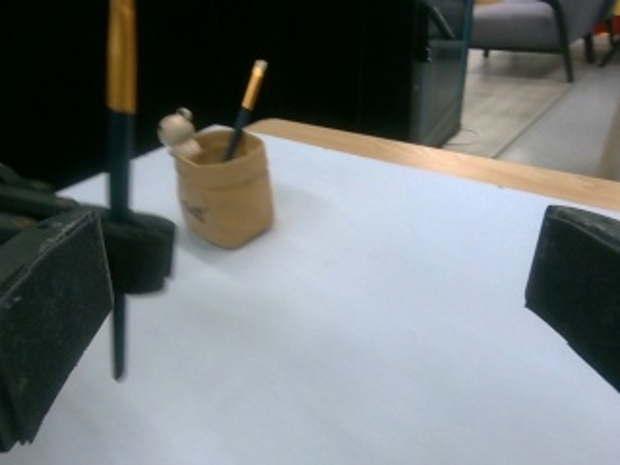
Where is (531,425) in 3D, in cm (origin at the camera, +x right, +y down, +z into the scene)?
(10.5, 9.2, 20.5)

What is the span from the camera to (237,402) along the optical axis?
0.226m

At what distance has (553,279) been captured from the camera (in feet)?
0.269

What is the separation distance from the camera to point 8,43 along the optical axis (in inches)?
34.82

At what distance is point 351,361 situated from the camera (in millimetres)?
244

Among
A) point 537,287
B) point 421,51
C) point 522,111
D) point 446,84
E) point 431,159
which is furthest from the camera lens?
point 522,111

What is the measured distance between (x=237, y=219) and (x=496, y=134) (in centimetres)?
228.6

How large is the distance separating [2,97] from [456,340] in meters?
1.069

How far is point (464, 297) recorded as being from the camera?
280 mm

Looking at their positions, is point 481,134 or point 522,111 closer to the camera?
point 481,134

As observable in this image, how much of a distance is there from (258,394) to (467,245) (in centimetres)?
19.4

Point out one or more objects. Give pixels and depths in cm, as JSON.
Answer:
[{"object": "held pencil", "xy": [119, 146], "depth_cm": 13.6}, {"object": "cup", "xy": [227, 194], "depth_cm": 31.8}]

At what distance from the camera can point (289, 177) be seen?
0.451m

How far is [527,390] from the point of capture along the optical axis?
0.220 metres

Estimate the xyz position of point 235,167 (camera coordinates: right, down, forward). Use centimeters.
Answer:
(-5.5, -4.8, 30.8)

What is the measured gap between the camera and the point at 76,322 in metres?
0.075

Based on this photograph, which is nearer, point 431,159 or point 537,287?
point 537,287

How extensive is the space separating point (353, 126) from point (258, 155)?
122.6 cm
